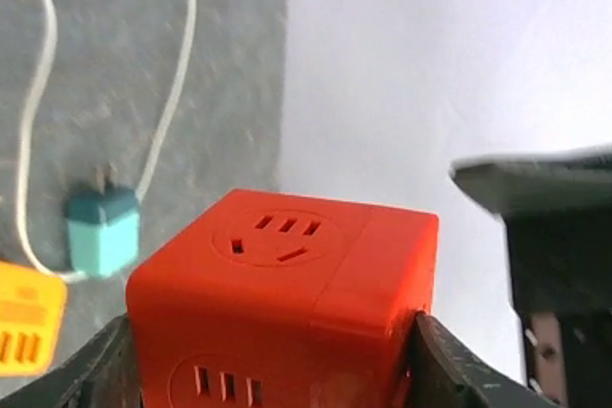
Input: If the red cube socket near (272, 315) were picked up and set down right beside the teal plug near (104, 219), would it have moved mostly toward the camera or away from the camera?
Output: away from the camera
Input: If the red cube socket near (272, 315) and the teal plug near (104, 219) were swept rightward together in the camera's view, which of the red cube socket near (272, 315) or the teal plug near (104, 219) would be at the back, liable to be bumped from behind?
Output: the teal plug
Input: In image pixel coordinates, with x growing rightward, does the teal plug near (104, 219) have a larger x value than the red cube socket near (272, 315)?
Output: no
